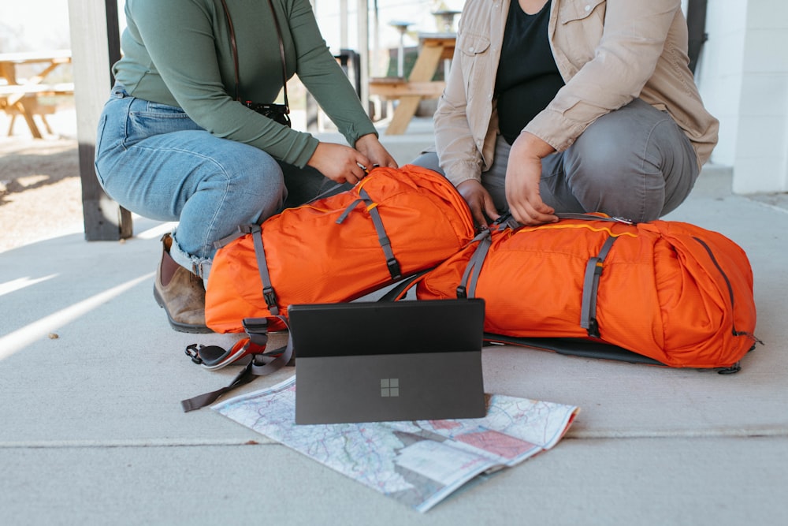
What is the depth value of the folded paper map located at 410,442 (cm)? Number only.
150
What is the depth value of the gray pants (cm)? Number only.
193
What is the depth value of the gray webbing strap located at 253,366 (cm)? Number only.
179
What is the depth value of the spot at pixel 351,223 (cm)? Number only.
188
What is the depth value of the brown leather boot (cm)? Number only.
206
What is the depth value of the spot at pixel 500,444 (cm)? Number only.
149
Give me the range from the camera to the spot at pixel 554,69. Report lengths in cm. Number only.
203
